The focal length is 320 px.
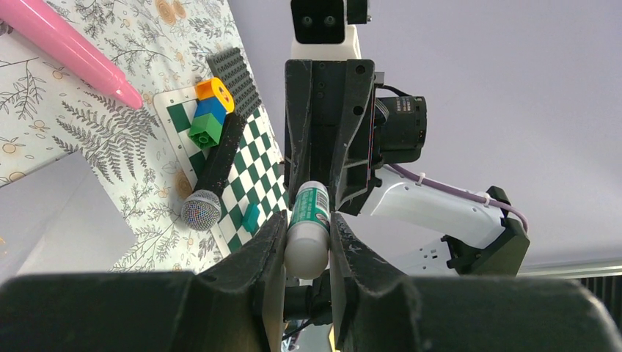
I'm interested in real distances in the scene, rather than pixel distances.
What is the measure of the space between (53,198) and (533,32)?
80.5 cm

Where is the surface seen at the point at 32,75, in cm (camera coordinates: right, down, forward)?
(-24.6, -9.1, 27.5)

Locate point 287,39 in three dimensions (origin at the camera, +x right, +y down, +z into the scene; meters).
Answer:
(-0.055, -0.310, 0.699)

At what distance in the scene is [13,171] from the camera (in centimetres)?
24.7

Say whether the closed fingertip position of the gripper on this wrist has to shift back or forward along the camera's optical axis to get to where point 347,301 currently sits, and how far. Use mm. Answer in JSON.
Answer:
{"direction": "back", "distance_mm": 73}

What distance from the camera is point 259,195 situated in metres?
0.63

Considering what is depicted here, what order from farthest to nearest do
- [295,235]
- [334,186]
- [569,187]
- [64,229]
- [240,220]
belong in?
[569,187] → [240,220] → [64,229] → [334,186] → [295,235]

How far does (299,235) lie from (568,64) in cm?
76.6

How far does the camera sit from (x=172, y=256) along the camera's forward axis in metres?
0.39

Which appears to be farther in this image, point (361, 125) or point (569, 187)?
point (569, 187)

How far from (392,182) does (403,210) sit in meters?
0.04

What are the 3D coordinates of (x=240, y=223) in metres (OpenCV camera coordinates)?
(-0.125, 0.076, 0.546)

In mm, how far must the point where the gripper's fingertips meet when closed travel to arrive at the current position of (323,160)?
111

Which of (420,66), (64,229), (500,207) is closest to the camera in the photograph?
(64,229)

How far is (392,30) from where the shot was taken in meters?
0.66

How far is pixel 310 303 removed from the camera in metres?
0.58

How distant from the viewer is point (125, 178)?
1.133ft

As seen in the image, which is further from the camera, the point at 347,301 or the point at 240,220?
the point at 240,220

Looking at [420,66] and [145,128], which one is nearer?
[145,128]

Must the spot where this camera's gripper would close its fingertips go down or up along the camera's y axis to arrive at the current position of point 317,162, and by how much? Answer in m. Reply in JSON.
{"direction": "up", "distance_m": 0.032}

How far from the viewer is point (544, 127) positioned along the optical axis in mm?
684

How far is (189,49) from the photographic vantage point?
507mm

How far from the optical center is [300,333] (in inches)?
26.89

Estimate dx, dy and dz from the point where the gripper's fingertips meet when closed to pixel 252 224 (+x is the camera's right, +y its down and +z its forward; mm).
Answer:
(-105, 62, 414)

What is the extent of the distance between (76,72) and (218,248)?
0.28m

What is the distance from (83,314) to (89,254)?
1.056ft

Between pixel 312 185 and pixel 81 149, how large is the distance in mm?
259
